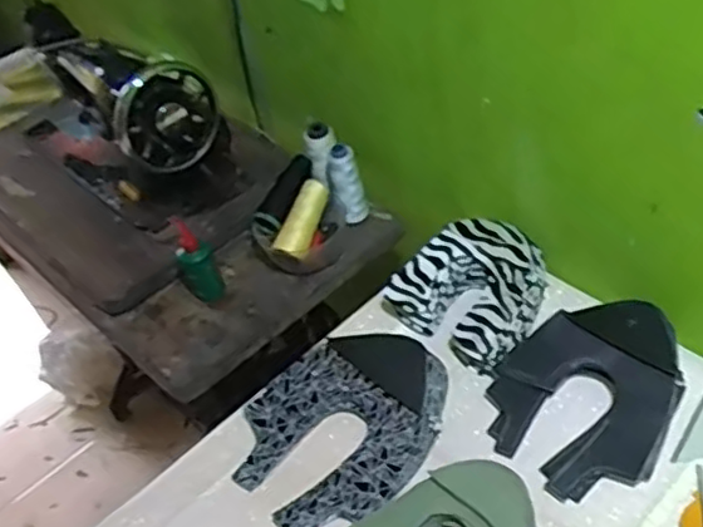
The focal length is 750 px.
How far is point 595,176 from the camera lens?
787 mm

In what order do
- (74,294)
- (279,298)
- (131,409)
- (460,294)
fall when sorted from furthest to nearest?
(131,409) → (74,294) → (279,298) → (460,294)

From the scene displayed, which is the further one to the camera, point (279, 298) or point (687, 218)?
point (279, 298)

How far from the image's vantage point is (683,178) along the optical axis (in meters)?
0.694

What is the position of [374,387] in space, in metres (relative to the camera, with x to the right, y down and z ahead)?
(0.026, 0.134, 0.800)

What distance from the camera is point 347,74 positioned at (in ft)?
3.235

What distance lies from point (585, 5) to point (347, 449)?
1.605 feet

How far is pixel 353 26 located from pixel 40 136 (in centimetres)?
62.0

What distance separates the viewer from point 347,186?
102.1 cm

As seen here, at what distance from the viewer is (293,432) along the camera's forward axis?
0.810 metres

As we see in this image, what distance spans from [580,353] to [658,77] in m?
0.295

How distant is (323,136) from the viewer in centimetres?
103.7

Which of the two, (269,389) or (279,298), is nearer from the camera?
(269,389)

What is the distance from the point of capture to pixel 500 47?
0.793m

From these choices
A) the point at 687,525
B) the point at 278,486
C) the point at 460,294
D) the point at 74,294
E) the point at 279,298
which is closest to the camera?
the point at 687,525

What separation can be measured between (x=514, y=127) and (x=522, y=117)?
0.022 metres

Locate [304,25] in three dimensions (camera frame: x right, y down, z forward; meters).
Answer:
(-0.063, -0.338, 1.141)

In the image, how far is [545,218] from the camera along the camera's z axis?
35.74 inches

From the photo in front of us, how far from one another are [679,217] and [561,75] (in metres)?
0.183

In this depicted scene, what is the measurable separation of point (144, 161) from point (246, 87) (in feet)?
0.815

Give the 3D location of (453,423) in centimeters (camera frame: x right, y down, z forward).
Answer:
(11.2, 17.5, 79.7)

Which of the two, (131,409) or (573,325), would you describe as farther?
(131,409)

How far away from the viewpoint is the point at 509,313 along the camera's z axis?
0.832 metres
